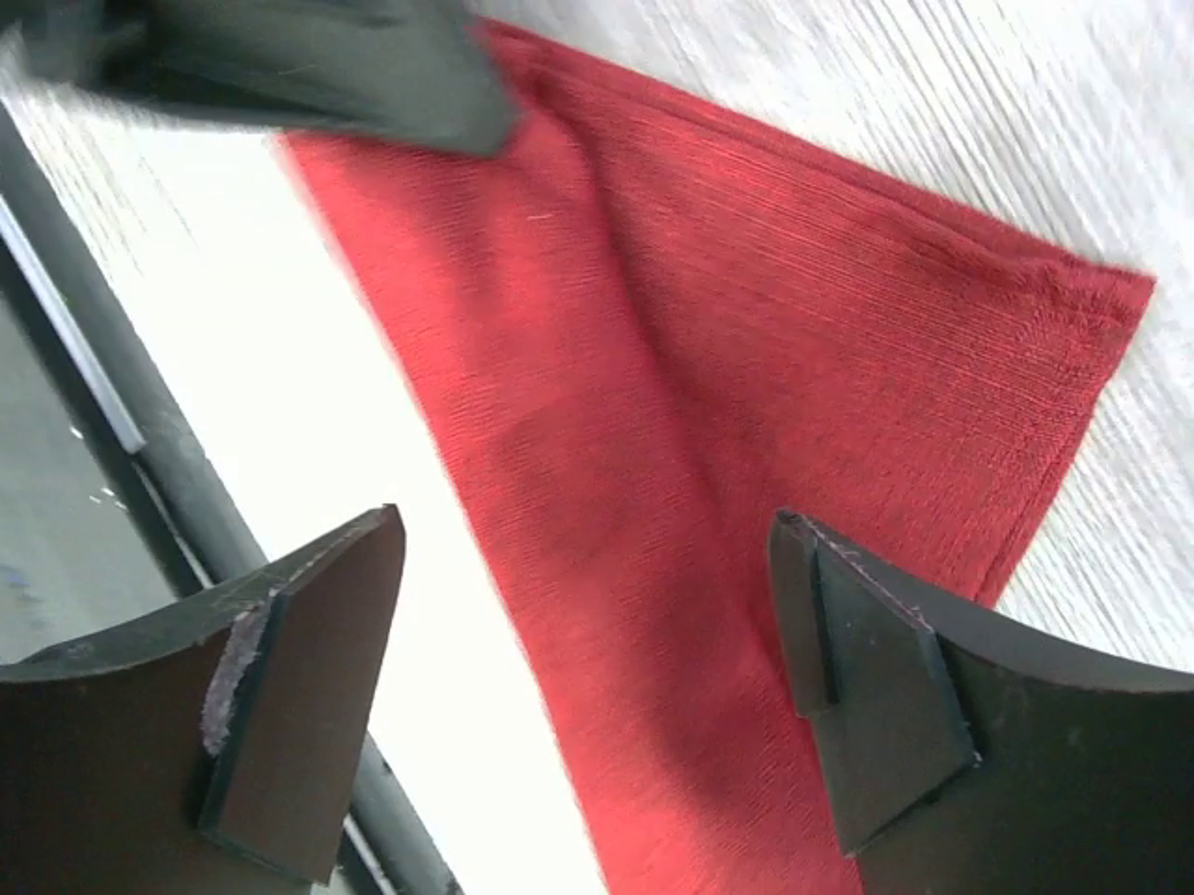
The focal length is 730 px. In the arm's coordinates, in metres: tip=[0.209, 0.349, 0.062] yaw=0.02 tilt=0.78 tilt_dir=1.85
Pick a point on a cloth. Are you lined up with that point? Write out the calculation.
Cloth: pixel (674, 325)
Spot straight below the gripper: (600, 522)
Offset right in the picture ≈ 0.011 m
Offset up in the picture ≈ 0.044 m
Picture right, in the arm's axes = (cos(yaw), sin(yaw)) = (cos(0.02), sin(0.02)) = (1.000, 0.020)
Picture up, in the arm's axes = (-sin(yaw), cos(yaw)) = (-0.020, 1.000)
Move = offset right × picture right + offset up × picture up = 0.011 × (1.000, 0.020) + 0.044 × (-0.020, 1.000) = (0.010, 0.044) m
Target = tip + move = (0.209, 0.349) + (0.010, 0.044) = (0.219, 0.393) m
Length of the move = √(0.010² + 0.044²) = 0.045 m
Lined up (within 0.02 m)? 0.045 ≥ 0.02, so no
